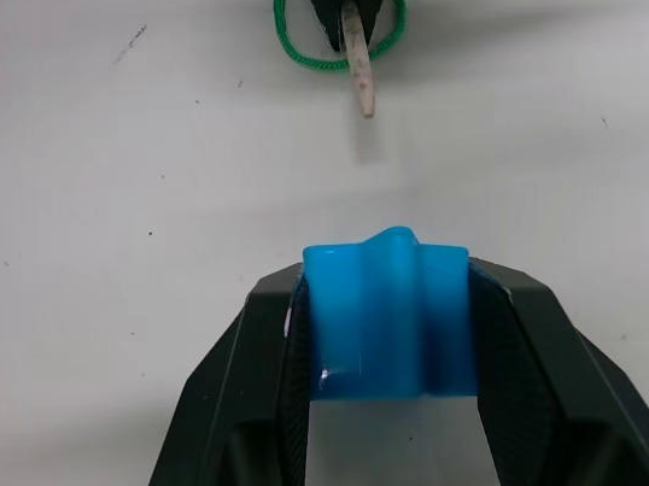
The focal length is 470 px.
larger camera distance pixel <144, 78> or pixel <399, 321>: Pixel <144, 78>.
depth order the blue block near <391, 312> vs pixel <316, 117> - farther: Pixel <316, 117>.
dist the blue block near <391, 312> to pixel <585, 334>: 5.3 cm.
